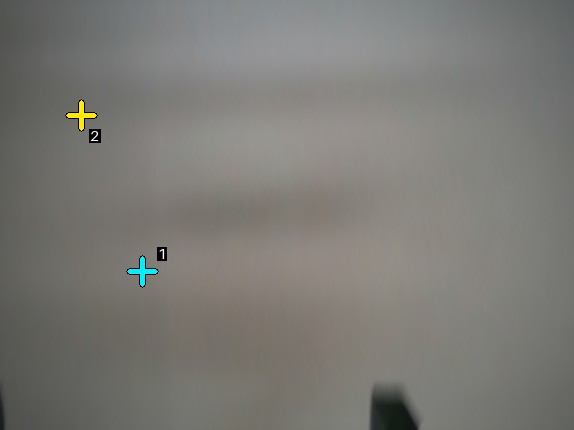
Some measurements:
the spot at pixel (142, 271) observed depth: 55.0 cm
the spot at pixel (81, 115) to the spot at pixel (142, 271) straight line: 14.8 cm
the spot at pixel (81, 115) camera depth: 49.7 cm
